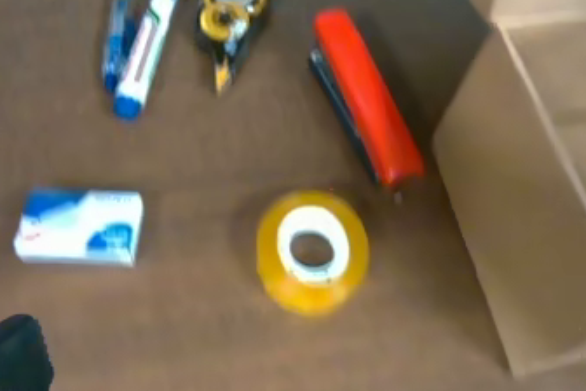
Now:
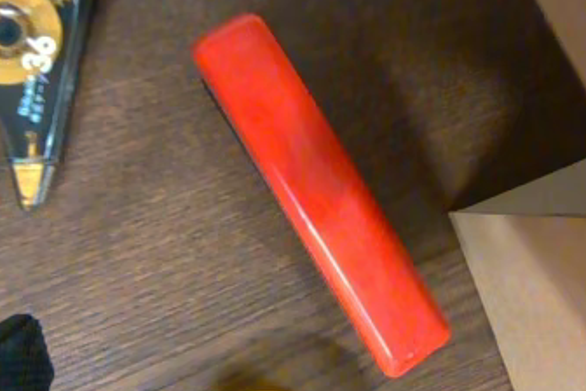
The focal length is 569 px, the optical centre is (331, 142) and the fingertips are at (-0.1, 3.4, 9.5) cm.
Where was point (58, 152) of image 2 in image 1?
[235, 74]
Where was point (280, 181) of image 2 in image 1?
[345, 70]
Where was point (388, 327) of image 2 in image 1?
[389, 150]
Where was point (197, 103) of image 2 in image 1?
[303, 70]
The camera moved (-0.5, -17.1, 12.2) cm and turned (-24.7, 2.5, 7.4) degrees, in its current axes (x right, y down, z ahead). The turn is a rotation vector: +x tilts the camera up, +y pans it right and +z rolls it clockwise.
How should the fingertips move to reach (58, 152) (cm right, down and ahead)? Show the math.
Same point in image 1: (235, 74)
Lens distortion: small
With the camera's turn undone = (235, 74) rotated by (24.7, -2.5, -7.4) degrees = (164, -190)
Parallax in y = -190 - 152 = -342 px
Pixels from centre = -190 - 142 = -332 px
Depth = (focal length · move down - pixels from centre · move ahead) / parallax = (569 · (-17.1) - (-332) · 12.2) / (-342) = (-9729.9 - (-4050.4)) / (-342) = -5679.5 / (-342) = 16.6 cm
Right of the camera = (x - centre x) · depth / focal length = (58 - 331) · 16.6 / 569 = -8.0 cm
Down from the camera = (y - centre y) · depth / focal length = (152 - 142) · 16.6 / 569 = 0.3 cm
From the fingertips = (right, down, depth) - fingertips = (-8.0, 0.3, 16.6) - (-0.1, 3.4, 9.5) = (-7.9, -3.1, 7.1) cm
Between the fingers? no
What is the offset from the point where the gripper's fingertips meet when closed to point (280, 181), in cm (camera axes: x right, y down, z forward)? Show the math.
Same point in image 1: (345, 70)
Lens distortion: small
With the camera's turn undone = (345, 70) rotated by (24.7, -2.5, -7.4) degrees = (291, -211)
Parallax in y = -211 - 181 = -392 px
Pixels from centre = -211 - 142 = -353 px
Depth = (focal length · move down - pixels from centre · move ahead) / parallax = (569 · (-17.1) - (-353) · 12.2) / (-392) = (-9729.9 - (-4306.6)) / (-392) = -5423.3 / (-392) = 13.8 cm
Right of the camera = (x - centre x) · depth / focal length = (280 - 331) · 13.8 / 569 = -1.2 cm
Down from the camera = (y - centre y) · depth / focal length = (181 - 142) · 13.8 / 569 = 0.9 cm
From the fingertips = (right, down, depth) - fingertips = (-1.2, 0.9, 13.8) - (-0.1, 3.4, 9.5) = (-1.1, -2.5, 4.3) cm
Between the fingers? no
